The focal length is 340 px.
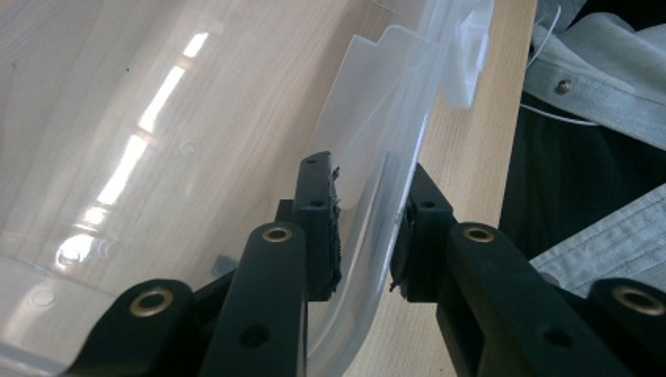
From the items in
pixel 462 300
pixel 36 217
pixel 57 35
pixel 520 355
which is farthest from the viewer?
pixel 57 35

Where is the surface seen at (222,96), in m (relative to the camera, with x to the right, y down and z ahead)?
(-0.057, -0.047, 0.177)

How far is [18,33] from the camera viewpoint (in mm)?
163

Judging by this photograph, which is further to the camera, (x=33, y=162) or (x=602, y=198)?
(x=602, y=198)

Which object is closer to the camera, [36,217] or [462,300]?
[462,300]

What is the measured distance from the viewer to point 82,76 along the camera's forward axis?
0.164 metres

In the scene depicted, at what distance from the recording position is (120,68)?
169mm

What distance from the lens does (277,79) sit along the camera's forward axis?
0.187 meters

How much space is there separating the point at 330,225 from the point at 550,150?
0.201 metres

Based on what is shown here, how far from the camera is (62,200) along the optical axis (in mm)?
146

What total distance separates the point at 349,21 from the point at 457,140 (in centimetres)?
9.9

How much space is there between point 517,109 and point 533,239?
8.4cm

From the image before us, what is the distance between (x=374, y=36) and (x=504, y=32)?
0.334 feet

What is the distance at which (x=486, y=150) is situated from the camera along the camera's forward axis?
0.205 m

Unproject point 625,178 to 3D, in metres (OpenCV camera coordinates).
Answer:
(0.162, -0.005, 0.185)

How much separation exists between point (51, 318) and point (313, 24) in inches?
7.60

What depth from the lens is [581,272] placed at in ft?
0.590

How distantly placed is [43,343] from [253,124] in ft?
0.412

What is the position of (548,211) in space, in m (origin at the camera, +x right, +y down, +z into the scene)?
(0.131, 0.014, 0.203)

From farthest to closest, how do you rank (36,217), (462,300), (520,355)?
(36,217) → (462,300) → (520,355)

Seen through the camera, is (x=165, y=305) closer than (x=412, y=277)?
Yes

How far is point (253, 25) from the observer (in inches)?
7.62

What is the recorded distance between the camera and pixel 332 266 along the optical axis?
0.259 feet
